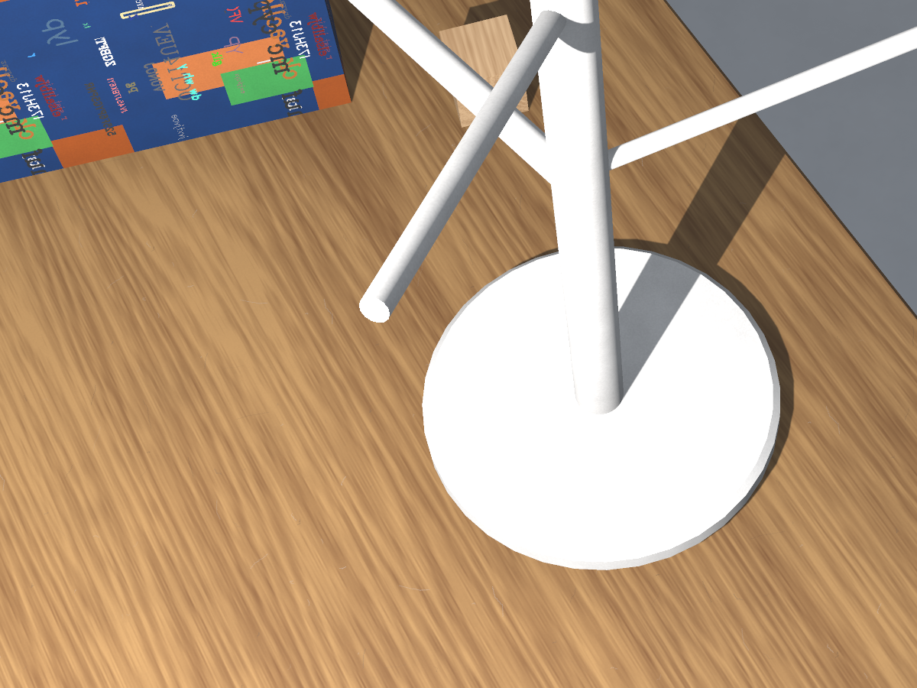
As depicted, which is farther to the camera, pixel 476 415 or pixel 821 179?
pixel 821 179

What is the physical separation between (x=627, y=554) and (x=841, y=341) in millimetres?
135

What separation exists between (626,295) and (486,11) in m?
0.18

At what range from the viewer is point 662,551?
2.345ft

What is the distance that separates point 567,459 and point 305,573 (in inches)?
4.53

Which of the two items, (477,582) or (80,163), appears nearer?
(477,582)

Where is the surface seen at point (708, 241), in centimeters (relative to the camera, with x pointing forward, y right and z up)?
(79.5, 10.8, 4.4)

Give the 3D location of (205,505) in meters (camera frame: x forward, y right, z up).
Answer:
(0.758, -0.104, -0.067)

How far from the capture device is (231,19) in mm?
789

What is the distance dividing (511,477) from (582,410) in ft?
0.14

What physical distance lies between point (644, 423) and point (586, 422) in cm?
2.3

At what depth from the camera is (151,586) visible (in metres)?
0.74

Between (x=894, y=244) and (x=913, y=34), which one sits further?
(x=894, y=244)

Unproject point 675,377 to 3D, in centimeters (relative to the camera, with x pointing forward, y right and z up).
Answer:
(74.9, 8.8, -1.4)

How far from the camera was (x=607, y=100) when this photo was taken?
2.752 feet

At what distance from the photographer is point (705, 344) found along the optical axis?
2.475 ft

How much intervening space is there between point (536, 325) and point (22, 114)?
0.819 feet

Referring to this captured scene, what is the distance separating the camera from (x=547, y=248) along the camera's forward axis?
80.3 cm

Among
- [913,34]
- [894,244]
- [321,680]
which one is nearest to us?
[913,34]

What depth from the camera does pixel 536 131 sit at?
2.064 ft

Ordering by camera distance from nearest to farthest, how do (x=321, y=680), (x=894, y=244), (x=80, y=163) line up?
(x=321, y=680)
(x=80, y=163)
(x=894, y=244)

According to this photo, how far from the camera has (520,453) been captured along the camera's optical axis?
73.9 cm

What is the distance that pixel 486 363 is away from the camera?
2.498 feet
